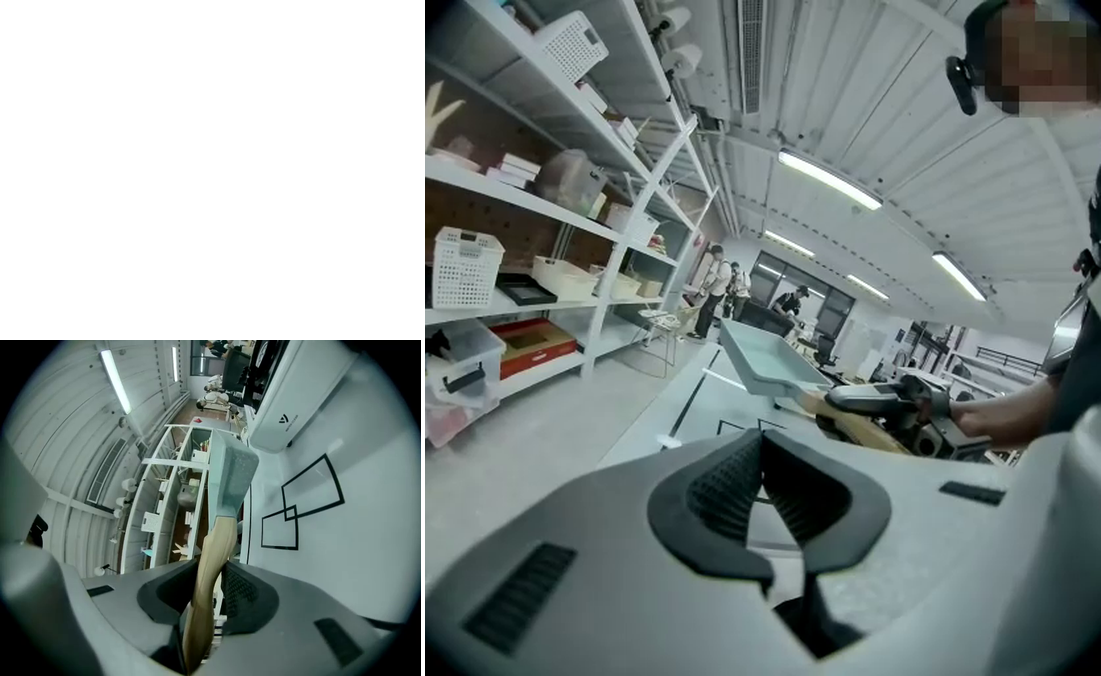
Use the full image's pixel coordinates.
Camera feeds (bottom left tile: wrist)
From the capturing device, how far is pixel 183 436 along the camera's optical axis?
2252mm

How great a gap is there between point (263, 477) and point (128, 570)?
1.712m

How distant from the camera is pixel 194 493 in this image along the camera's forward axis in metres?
1.247

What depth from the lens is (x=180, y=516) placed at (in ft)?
5.671

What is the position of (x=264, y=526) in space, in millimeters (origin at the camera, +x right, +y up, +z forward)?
(118, -34, 200)

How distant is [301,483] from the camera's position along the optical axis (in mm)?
112

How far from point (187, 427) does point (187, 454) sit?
1.733ft

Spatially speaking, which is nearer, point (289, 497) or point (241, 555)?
point (289, 497)

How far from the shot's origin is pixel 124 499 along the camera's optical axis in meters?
1.158

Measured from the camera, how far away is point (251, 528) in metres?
0.267

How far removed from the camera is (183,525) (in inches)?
66.71

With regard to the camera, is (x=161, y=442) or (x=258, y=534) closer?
(x=258, y=534)

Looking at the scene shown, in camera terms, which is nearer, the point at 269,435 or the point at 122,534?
the point at 269,435

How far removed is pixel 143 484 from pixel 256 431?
4.938ft

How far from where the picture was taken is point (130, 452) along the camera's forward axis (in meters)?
1.444

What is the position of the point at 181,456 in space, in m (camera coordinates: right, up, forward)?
(-0.442, 0.828, 1.330)

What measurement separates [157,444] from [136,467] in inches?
36.77
